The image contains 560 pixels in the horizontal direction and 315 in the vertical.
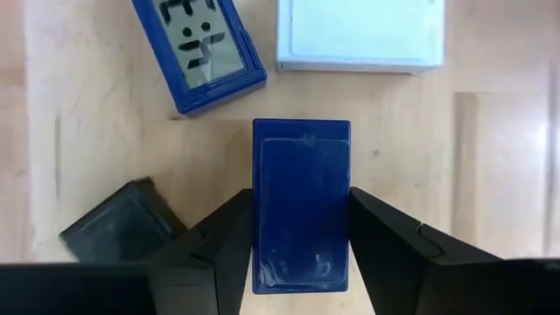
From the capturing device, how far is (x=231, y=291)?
0.076 meters

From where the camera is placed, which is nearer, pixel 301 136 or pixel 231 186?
pixel 301 136

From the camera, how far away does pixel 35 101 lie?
11.5cm

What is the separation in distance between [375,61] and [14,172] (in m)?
0.151

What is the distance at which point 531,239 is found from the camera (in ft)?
0.419

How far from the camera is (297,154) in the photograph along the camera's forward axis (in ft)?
0.324

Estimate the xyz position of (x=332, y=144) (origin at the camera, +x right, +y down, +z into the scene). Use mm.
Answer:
(18, -4, 99)

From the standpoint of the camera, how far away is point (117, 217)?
0.102 metres

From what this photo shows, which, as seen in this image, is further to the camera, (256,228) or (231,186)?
(231,186)

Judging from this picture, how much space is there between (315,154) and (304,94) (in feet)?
0.108

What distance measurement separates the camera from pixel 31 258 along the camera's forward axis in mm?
117

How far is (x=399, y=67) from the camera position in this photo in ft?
0.366

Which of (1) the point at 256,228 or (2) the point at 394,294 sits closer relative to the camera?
(2) the point at 394,294

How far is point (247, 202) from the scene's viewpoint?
92mm

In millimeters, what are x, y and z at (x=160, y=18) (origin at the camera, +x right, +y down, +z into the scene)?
(-43, -50, 103)

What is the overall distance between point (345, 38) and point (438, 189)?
0.252 feet

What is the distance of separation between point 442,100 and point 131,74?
0.433ft

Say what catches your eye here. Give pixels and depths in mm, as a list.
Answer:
- white flat rectangle [359, 35]: 104 mm
- blue rectangular block [301, 206]: 99 mm
- black block [122, 223]: 103 mm
